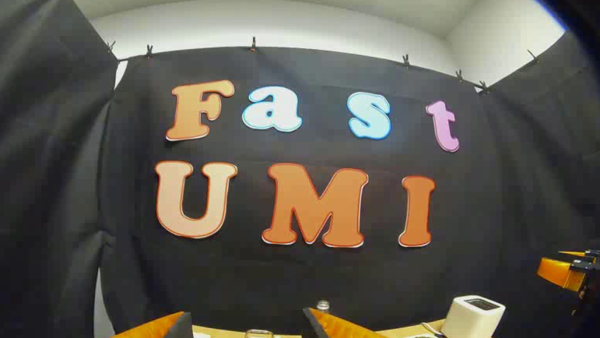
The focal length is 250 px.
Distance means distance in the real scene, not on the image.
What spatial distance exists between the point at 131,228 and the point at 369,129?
3.496 feet

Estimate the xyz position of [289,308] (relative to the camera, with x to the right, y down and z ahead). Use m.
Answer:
(-0.011, 0.590, 0.801)

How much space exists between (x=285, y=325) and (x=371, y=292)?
366 millimetres

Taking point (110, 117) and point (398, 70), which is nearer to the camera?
point (110, 117)

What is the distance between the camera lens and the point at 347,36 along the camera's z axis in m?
1.168

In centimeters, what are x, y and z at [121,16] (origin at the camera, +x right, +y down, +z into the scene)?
(-109.9, -124.6, 105.4)

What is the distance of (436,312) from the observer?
835 mm

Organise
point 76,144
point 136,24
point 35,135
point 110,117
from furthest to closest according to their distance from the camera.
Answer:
point 136,24, point 110,117, point 76,144, point 35,135

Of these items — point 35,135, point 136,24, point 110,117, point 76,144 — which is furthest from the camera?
point 136,24

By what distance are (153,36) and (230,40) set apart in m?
0.475

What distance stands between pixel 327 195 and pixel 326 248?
21.9 cm

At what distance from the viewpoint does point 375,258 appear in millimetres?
869

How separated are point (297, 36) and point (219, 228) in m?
1.157

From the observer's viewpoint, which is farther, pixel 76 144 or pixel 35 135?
pixel 76 144

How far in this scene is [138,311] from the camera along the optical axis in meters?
0.721

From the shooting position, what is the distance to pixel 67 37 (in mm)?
544

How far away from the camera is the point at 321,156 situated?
36.93 inches

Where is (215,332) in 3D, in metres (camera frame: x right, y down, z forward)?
(-0.251, 0.623, 0.632)

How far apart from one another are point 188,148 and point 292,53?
68.0cm

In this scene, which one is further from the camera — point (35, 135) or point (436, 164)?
point (436, 164)

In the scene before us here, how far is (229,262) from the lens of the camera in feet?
2.708

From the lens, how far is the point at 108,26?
101.4 cm

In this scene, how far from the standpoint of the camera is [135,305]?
716 millimetres
